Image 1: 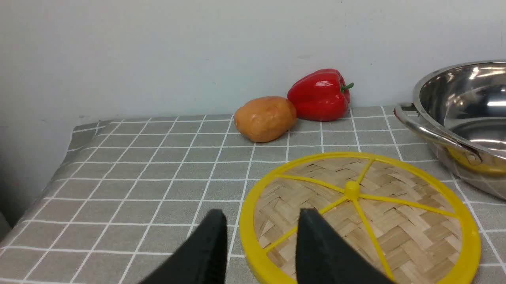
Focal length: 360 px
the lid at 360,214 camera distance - 327 mm
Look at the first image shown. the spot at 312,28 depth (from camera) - 517 mm
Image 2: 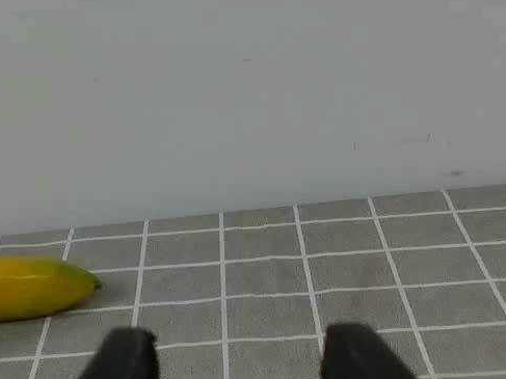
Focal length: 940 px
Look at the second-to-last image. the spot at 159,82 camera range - 579 mm
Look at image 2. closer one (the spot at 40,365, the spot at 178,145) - the spot at 40,365
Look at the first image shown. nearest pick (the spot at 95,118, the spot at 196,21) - the spot at 196,21
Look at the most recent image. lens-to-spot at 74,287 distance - 505 mm
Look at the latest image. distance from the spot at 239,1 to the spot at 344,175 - 135 mm
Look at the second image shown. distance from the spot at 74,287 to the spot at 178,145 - 130 mm
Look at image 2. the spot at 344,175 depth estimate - 612 mm
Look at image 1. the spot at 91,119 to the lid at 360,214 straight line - 496 mm
